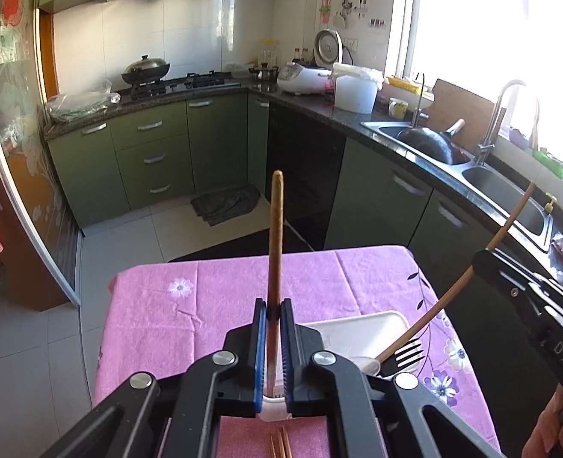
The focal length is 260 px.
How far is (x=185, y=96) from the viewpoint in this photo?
1.33 m

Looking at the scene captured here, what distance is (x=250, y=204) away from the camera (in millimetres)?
1842

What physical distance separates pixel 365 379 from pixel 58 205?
1.72m

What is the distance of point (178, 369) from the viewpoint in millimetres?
308

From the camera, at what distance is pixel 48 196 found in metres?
1.01

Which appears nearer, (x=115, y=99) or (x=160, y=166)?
(x=115, y=99)

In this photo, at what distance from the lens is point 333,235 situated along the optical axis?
1237mm

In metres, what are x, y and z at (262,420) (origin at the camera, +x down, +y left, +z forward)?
(0.233, 0.021, 0.259)

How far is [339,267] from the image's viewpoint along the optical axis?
0.48 metres

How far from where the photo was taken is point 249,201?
186.4cm

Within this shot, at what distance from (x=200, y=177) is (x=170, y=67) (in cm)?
92.2

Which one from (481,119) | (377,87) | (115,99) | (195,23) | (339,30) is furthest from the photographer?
(195,23)

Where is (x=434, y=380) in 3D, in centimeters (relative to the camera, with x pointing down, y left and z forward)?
(22.9, -24.0, 30.8)

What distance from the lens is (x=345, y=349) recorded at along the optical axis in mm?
209

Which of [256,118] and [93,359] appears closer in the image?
[93,359]

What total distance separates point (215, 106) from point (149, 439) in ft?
5.53

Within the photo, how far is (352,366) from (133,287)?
44.2 cm
